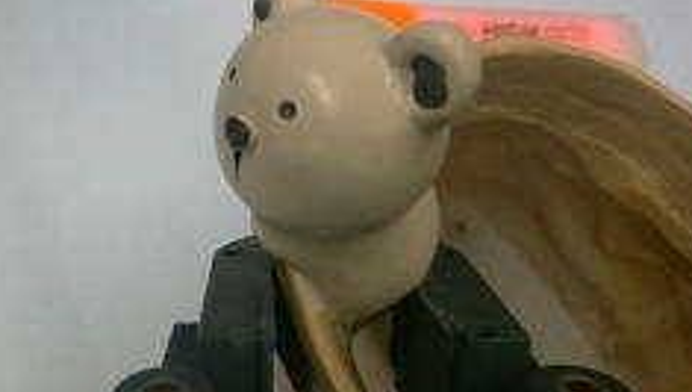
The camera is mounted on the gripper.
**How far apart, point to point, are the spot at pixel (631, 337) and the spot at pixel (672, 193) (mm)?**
36

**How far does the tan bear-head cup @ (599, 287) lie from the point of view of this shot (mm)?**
148

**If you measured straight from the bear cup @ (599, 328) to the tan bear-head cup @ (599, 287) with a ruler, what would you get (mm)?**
11

